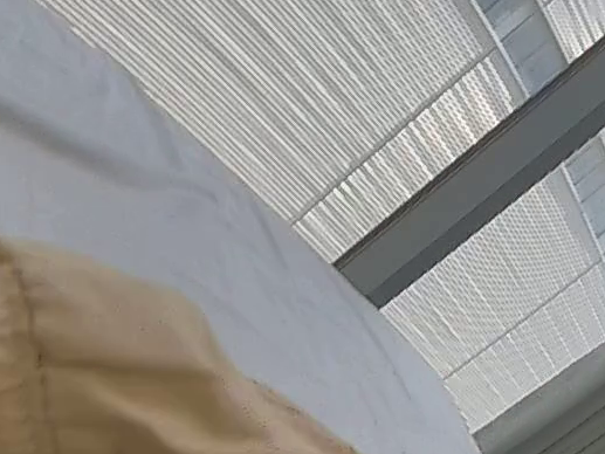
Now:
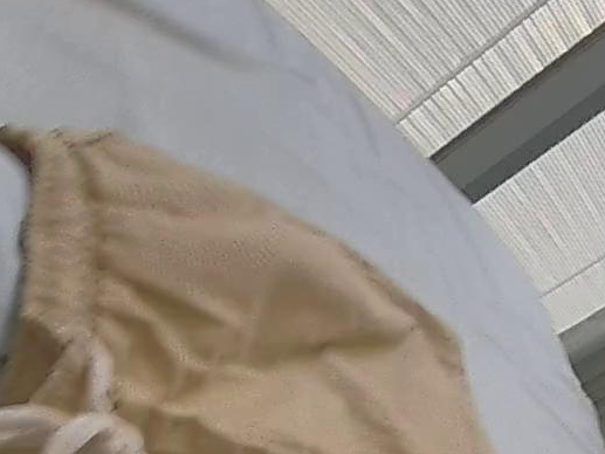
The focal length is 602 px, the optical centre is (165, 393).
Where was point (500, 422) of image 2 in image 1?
out of view
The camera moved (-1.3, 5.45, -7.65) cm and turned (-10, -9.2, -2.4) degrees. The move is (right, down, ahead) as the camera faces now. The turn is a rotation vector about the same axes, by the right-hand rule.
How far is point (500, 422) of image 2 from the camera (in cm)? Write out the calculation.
Match in image 1: out of view, so can't triangulate
Depth ≈ 58.1 cm
